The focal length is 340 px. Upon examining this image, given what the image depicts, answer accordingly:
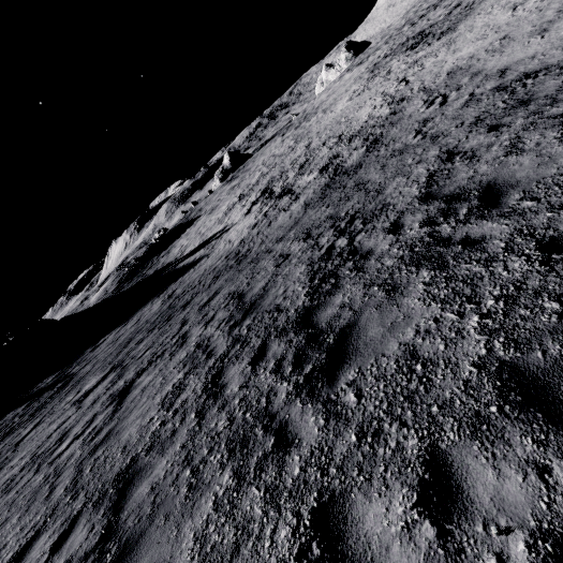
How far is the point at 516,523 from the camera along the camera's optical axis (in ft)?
7.88

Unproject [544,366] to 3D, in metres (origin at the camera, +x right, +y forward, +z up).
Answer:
(2.37, 3.19, -0.76)

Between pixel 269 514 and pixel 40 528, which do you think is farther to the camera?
pixel 40 528

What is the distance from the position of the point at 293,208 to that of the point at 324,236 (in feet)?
22.4

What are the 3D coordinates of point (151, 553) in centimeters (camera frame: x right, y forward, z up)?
(-153, 404, -320)

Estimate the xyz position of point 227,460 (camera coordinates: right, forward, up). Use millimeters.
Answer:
(-727, 4619, -2400)

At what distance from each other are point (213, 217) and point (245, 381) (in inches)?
1514

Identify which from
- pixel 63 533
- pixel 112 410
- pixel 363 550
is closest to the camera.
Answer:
pixel 363 550

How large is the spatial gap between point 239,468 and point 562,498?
10.7ft

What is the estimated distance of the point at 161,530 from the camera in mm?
4263

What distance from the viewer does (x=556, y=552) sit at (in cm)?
218

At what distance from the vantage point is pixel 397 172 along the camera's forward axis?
11060mm

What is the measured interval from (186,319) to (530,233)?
1026 centimetres

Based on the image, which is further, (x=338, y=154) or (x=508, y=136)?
(x=338, y=154)

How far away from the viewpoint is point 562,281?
3862mm

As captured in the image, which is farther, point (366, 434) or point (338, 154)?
point (338, 154)

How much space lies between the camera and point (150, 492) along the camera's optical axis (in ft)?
16.5

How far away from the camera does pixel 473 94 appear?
12.4 meters

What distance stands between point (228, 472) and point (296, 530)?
1.43m

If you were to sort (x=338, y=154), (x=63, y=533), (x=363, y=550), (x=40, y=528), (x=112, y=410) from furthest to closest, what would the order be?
(x=338, y=154) > (x=112, y=410) > (x=40, y=528) > (x=63, y=533) > (x=363, y=550)

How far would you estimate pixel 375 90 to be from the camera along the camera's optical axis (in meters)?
28.9

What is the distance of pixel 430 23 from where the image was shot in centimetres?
3798

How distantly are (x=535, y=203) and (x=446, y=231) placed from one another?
133 centimetres
